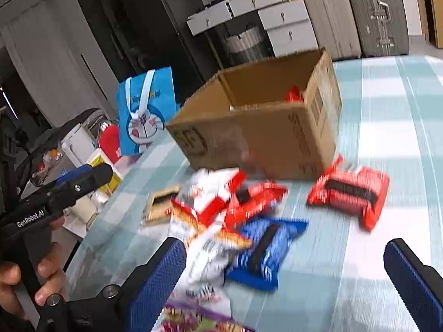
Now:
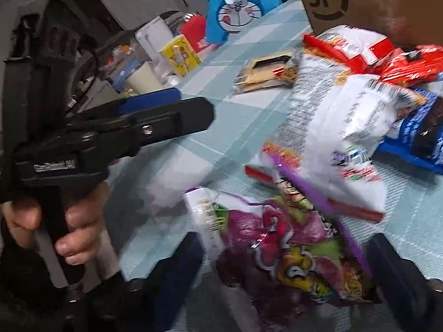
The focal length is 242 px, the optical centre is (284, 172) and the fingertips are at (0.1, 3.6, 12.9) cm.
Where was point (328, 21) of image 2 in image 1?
[197, 158]
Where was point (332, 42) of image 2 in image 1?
[193, 194]
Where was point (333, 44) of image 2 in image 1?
[193, 195]
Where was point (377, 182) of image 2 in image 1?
[220, 301]
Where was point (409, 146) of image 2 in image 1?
[246, 271]
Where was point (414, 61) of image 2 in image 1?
[247, 203]
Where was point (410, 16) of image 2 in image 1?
[252, 149]
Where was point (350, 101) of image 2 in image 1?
[191, 262]
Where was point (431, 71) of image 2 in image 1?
[263, 205]
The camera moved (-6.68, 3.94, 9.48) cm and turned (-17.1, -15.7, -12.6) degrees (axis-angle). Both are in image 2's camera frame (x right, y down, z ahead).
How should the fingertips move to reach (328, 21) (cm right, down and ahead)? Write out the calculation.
In image 1: (197, 158)
Lens distortion: too large to triangulate
Estimated depth ≈ 24.3 cm
Right of the camera ≈ 5.1 cm
Down from the camera ≈ -18.0 cm
From the fingertips = (right, down, depth) − fingertips = (5.1, -18.0, 24.3) − (0.1, 3.6, 12.9) = (5.0, -21.6, 11.4) cm
Between the fingers? no
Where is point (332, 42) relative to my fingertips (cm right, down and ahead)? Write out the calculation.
In image 1: (193, 194)
Lens distortion: too large to triangulate
Estimated depth ≈ 18.5 cm
Right of the camera ≈ 4.1 cm
Down from the camera ≈ -11.3 cm
From the fingertips = (right, down, depth) − fingertips = (4.1, -11.3, 18.5) − (0.1, 3.6, 12.9) = (4.0, -14.9, 5.6) cm
Between the fingers? no
